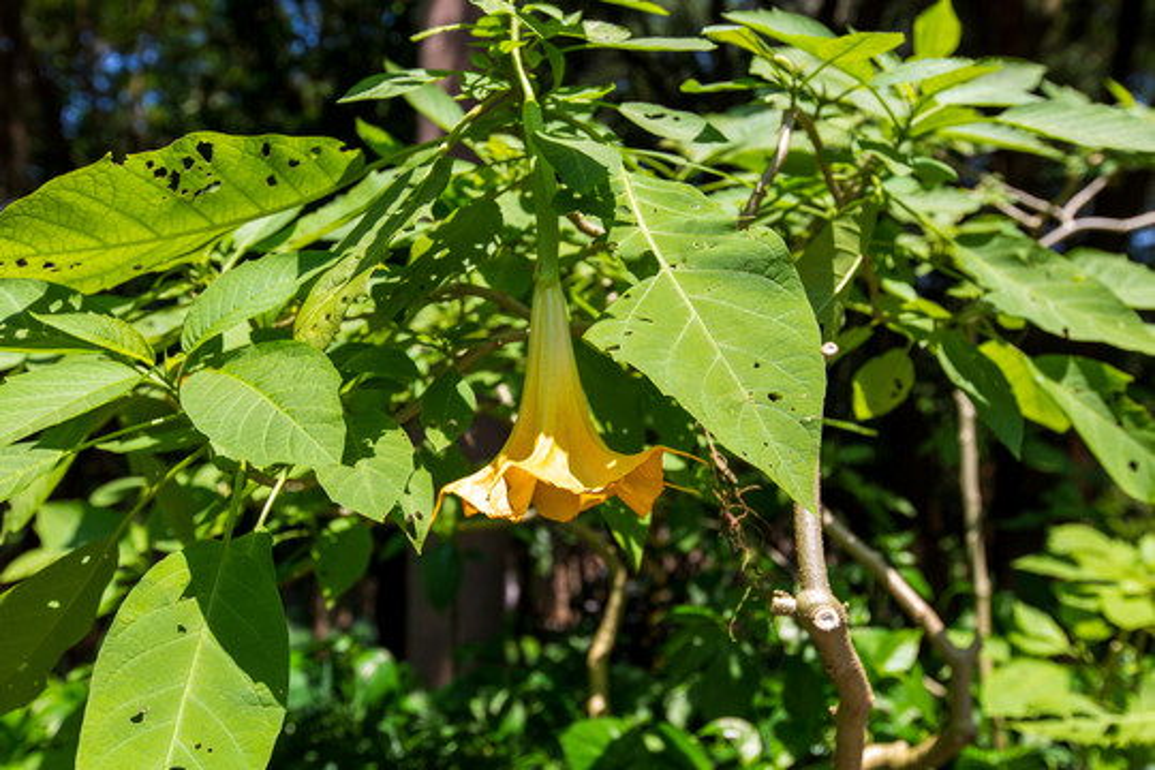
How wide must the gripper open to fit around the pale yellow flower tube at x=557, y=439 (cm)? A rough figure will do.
The pale yellow flower tube at x=557, y=439: about 14 centimetres.
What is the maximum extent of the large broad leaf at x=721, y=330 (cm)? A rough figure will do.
Maybe 22 centimetres.
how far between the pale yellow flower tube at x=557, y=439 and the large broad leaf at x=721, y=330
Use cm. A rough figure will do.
Best guess: 12 centimetres.
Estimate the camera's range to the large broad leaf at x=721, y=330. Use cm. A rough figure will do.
That's 87 centimetres.
